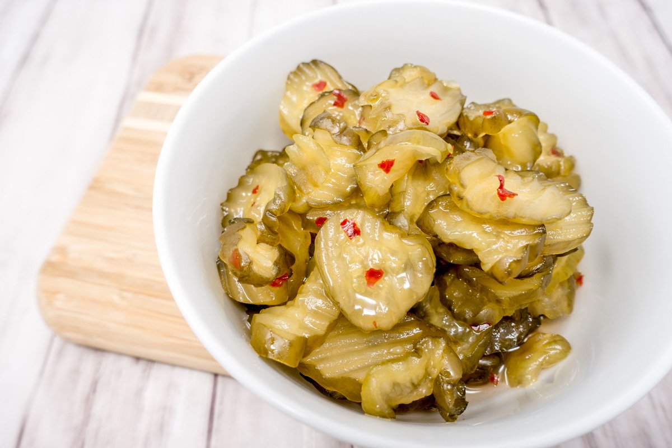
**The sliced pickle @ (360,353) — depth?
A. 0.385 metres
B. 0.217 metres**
B

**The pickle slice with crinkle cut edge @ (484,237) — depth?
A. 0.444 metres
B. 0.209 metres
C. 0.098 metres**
B

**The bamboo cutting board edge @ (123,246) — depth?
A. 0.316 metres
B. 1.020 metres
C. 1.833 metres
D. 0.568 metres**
A

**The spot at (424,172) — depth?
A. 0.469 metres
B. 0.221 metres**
B

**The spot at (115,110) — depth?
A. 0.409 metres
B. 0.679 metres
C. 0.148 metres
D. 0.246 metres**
A

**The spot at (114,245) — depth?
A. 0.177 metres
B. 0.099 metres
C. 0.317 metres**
C

